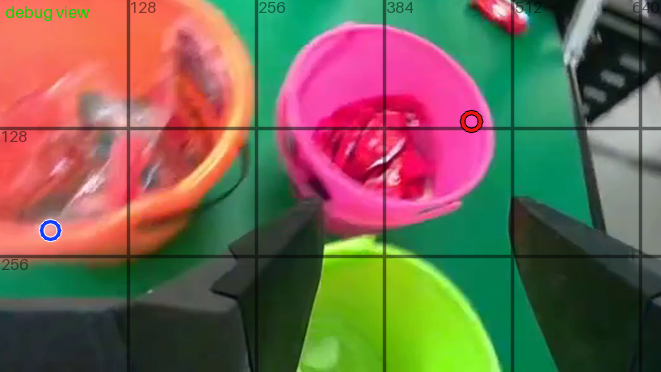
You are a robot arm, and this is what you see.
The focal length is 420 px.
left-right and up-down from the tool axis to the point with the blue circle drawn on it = left by 145 millimetres, down by 33 millimetres
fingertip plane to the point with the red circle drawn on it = 211 millimetres
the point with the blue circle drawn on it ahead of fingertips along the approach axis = 46 millimetres
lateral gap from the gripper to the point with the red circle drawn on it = right by 56 millimetres
